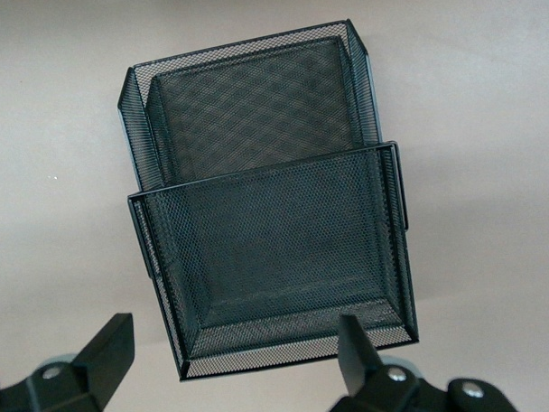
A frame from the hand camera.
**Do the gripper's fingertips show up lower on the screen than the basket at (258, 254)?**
Yes

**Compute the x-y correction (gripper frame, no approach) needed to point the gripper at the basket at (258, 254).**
Right 0.9 cm, down 5.7 cm

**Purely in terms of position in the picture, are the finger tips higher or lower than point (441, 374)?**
Higher

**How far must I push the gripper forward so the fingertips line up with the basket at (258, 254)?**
About 31.7 cm

